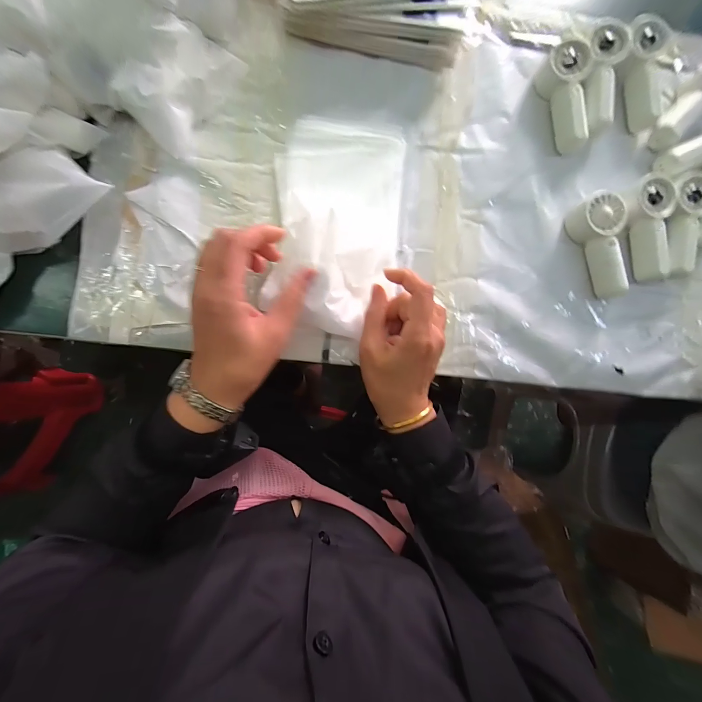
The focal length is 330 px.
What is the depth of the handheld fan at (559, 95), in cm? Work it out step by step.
Edges: (567, 36), (562, 155)
Physical size ≈ 13.2 cm
Size in the image = √((567 − 562)² + (155 − 36)²) = 119 px
Distance = focal length × physical size ÷ size in the image = 330 × 13.2 ÷ 119 = 36.6 cm
